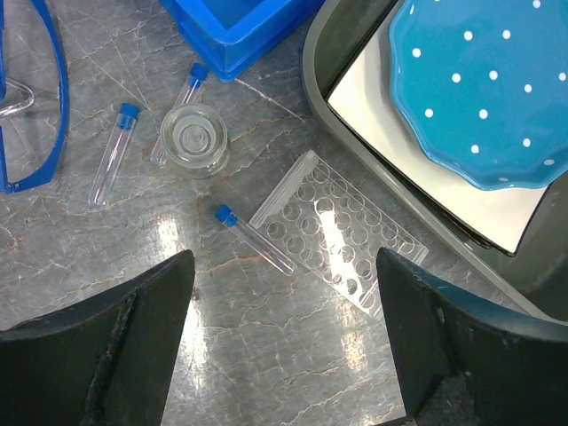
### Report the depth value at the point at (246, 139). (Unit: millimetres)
roughly 296 mm

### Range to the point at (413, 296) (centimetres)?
roughly 10.5 cm

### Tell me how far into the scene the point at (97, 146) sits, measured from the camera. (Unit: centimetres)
roughly 27.4 cm

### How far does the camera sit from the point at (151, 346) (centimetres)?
roughly 10.3 cm

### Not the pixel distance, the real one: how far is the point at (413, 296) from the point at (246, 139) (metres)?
roughly 0.223 m

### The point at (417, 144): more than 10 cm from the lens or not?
yes

